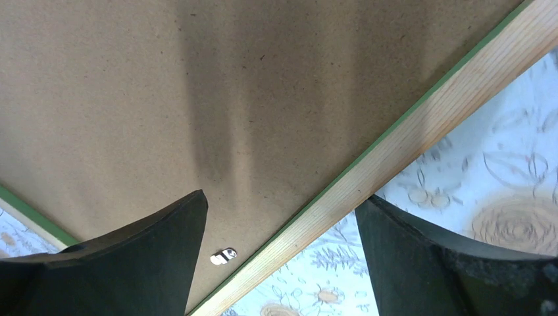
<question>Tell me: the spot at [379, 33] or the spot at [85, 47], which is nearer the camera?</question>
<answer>spot at [379, 33]</answer>
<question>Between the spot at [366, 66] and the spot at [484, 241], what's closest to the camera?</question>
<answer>spot at [366, 66]</answer>
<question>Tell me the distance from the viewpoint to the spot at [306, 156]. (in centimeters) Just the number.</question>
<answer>14.1</answer>
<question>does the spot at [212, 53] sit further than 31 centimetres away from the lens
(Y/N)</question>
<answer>N</answer>
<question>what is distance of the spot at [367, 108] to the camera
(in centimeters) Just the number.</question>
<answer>12.2</answer>
